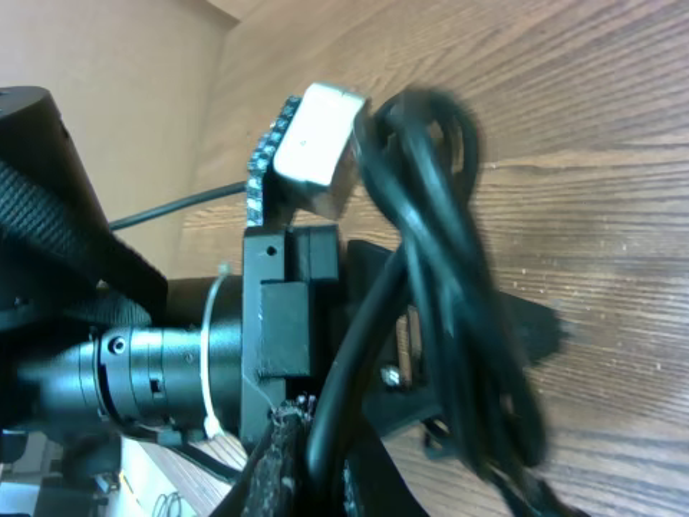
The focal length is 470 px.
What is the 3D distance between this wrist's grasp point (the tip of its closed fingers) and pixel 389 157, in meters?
0.057

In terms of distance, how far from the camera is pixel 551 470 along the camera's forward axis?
0.284 metres

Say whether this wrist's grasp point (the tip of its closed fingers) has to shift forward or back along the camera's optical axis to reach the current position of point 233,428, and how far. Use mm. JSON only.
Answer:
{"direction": "forward", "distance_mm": 59}

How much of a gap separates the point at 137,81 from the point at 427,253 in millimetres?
900

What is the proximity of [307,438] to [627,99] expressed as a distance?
0.313 meters

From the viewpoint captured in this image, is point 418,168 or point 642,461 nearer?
point 418,168

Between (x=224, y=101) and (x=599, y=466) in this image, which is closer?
(x=599, y=466)

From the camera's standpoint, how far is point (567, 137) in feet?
1.049

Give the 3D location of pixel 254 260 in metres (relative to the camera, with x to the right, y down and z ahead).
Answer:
(-0.026, 0.001, 0.133)

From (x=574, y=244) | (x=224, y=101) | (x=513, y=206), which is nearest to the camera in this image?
(x=574, y=244)

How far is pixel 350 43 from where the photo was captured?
0.559 meters

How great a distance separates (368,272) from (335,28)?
0.534 metres

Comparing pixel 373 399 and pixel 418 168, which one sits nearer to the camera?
pixel 418 168

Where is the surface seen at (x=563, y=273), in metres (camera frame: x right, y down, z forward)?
(0.142, 0.010, 0.304)

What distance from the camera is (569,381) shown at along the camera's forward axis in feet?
0.941

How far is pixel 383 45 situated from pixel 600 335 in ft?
1.233

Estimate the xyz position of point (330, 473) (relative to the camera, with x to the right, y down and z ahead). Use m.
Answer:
(-0.002, 0.033, 0.070)

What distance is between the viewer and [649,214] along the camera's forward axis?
0.271 metres

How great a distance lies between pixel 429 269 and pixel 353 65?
50.5cm

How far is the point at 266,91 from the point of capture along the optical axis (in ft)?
2.364

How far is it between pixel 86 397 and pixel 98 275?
0.043 meters

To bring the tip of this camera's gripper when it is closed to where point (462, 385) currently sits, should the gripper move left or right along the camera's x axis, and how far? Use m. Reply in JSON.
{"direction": "right", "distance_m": 0.027}

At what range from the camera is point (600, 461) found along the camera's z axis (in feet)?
0.870

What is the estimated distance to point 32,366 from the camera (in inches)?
6.10

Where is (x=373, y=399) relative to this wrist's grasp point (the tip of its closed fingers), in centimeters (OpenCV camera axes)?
(1.1, 0.9, 4.9)

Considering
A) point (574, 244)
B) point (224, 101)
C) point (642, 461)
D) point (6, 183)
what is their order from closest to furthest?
point (6, 183) < point (642, 461) < point (574, 244) < point (224, 101)

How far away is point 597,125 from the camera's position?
1.003 ft
